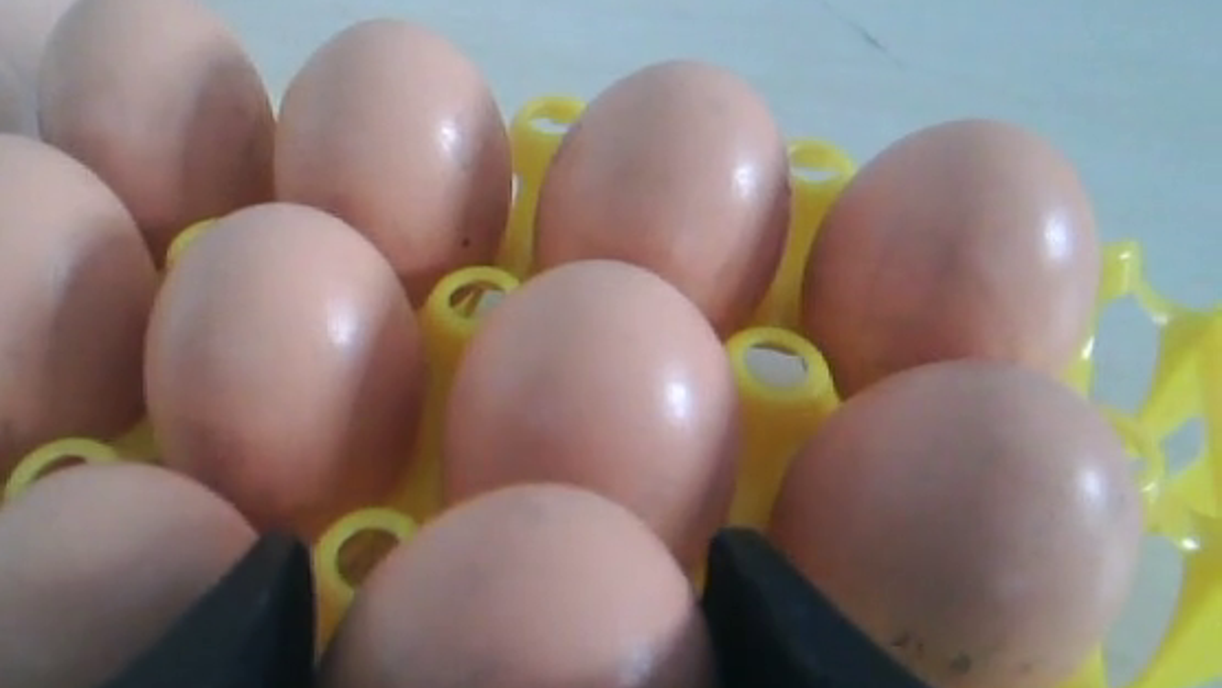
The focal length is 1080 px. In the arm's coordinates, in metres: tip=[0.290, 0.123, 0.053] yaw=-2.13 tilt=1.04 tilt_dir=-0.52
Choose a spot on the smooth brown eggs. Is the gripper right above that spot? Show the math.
Smooth brown eggs: pixel (590, 398)
Where the gripper would land: (510, 608)
Error right in the image ≈ 0.010 m
Error up in the image ≈ 0.026 m
Image right, in the arm's axes = (cos(yaw), sin(yaw)) = (cos(-2.13), sin(-2.13)) = (-0.531, -0.848)
Image up, in the arm's axes = (-sin(yaw), cos(yaw)) = (0.848, -0.531)
Move = error right · image right + error up · image up = 0.010 · (-0.531, -0.848) + 0.026 · (0.848, -0.531) = (0.017, -0.022) m
Target = tip + move = (0.290, 0.123) + (0.017, -0.022) = (0.307, 0.101) m
Distance to move = √(0.017² + (-0.022)²) = 0.028 m
Lined up (within 0.02 m)? 0.028 ≥ 0.02, so no
